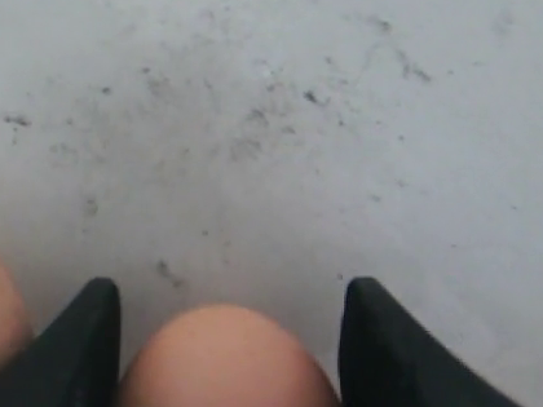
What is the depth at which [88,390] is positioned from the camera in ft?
0.316

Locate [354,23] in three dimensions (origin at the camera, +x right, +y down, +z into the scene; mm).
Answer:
(16, -35, 124)

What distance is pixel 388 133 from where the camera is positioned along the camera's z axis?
128 millimetres

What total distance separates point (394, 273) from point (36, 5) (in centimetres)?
8.7

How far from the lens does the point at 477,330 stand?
0.445 ft

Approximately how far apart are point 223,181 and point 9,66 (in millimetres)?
45

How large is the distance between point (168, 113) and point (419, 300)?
63 mm

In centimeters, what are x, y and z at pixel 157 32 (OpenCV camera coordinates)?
(-2.2, -3.2, 11.8)

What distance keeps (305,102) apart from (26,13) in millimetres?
55

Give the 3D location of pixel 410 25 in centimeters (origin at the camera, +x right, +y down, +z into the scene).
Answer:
(2.8, -3.5, 12.6)

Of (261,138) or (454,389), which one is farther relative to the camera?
(261,138)

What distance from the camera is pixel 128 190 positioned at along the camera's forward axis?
12.1 cm

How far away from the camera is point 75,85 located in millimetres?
117

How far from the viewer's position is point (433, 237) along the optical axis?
13.2cm

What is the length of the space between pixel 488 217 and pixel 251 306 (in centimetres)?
5.1

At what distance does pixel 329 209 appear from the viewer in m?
0.128

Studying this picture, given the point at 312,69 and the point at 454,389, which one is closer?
the point at 454,389

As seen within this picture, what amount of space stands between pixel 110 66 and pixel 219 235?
0.039 m

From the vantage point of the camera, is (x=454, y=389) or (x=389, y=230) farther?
(x=389, y=230)

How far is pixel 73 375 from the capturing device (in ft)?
0.288

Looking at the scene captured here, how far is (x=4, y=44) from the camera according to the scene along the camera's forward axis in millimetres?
114
